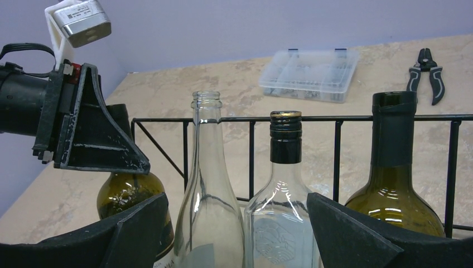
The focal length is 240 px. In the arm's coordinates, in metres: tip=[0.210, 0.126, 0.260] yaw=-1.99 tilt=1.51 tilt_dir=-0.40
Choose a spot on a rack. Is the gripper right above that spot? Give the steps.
Rack: at (455, 118)
Where the gripper would land: (270, 248)
Error right in the picture ~ 0.165 m
Error up in the picture ~ 0.060 m
Picture right, in the arm's axes = (cos(yaw), sin(yaw)) = (cos(-1.99), sin(-1.99)) = (-0.407, -0.913)
Picture up, in the arm's axes = (-sin(yaw), cos(yaw)) = (0.913, -0.407)
Move = error right * picture right + error up * picture up = 0.165 * (-0.407, -0.913) + 0.060 * (0.913, -0.407) = (-0.012, -0.175) m
Target = tip + move = (0.210, 0.126) + (-0.012, -0.175) = (0.198, -0.049) m
Length of the move = sqrt((-0.012)**2 + (-0.175)**2) = 0.175 m
Lined up (within 0.02 m)? 0.175 >= 0.02, so no
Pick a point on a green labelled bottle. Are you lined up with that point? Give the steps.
Green labelled bottle: at (127, 189)
Where the gripper would land: (270, 248)
Error right in the picture ~ -0.145 m
Error up in the picture ~ 0.068 m
Picture right, in the arm's axes = (cos(yaw), sin(yaw)) = (cos(-1.99), sin(-1.99)) = (-0.407, -0.913)
Picture up, in the arm's axes = (-sin(yaw), cos(yaw)) = (0.913, -0.407)
Move = error right * picture right + error up * picture up = -0.145 * (-0.407, -0.913) + 0.068 * (0.913, -0.407) = (0.121, 0.105) m
Target = tip + move = (0.210, 0.126) + (0.121, 0.105) = (0.331, 0.231) m
Length of the move = sqrt(0.121**2 + 0.105**2) = 0.160 m
Lined up (within 0.02 m)? 0.160 >= 0.02, so no
